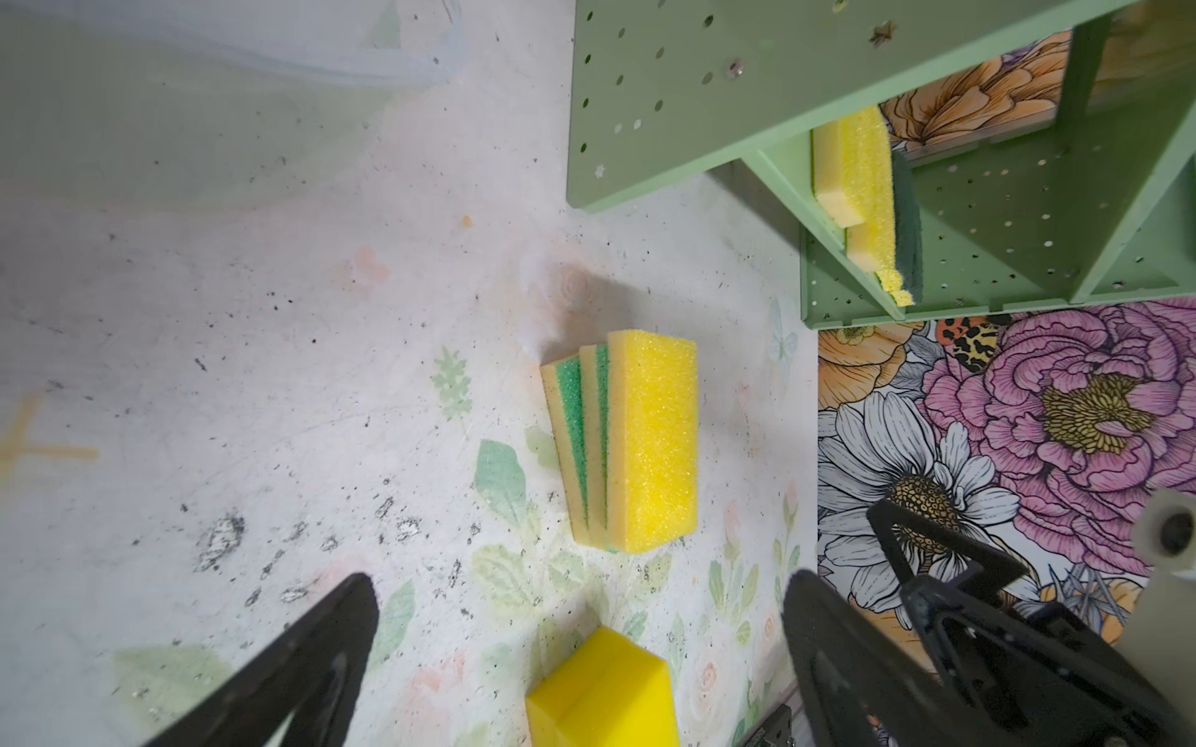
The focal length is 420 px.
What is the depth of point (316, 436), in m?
0.177
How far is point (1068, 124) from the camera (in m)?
0.457
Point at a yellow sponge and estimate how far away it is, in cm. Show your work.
Position in the image: (604, 701)
Edges: (537, 687), (671, 687)
Apparent span = 671 − 537 = 134 px
Real span ≈ 8.0 cm
Depth = focal length × real span / apparent span = 420 × 8.0 / 134 = 25.1 cm
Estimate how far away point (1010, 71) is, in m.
0.547
